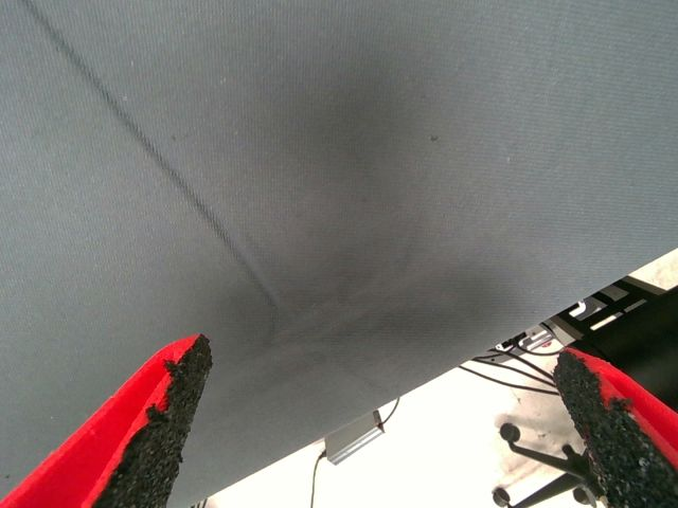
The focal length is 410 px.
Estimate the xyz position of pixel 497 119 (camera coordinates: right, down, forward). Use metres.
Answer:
(0.046, -0.042, 0.124)

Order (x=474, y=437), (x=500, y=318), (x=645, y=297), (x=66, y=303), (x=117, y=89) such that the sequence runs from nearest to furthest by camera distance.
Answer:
(x=117, y=89) → (x=66, y=303) → (x=500, y=318) → (x=645, y=297) → (x=474, y=437)

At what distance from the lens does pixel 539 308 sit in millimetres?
158

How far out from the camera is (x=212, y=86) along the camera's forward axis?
107 mm

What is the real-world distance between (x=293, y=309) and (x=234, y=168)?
0.05 meters

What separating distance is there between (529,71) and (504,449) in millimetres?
1711

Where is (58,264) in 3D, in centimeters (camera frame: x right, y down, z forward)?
(-8.6, 0.2, 12.2)

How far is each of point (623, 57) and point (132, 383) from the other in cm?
15.4

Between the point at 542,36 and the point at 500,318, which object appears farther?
the point at 500,318

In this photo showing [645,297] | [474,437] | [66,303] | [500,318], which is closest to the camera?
[66,303]

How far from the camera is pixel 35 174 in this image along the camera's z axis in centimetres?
11.0

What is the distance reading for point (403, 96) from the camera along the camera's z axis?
116 millimetres

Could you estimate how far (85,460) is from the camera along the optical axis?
6.1 centimetres

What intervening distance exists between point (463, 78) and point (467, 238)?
51 millimetres

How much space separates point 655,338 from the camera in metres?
0.41

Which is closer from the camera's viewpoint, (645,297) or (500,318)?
(500,318)

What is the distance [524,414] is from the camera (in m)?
1.48

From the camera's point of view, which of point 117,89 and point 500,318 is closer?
point 117,89

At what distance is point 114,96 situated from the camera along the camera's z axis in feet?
0.34

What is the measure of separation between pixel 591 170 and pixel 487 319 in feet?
0.21

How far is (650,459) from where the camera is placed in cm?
6.6

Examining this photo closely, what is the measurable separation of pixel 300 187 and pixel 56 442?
13.3 cm

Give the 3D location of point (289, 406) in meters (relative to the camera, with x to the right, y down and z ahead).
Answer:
(-0.022, 0.058, 0.160)
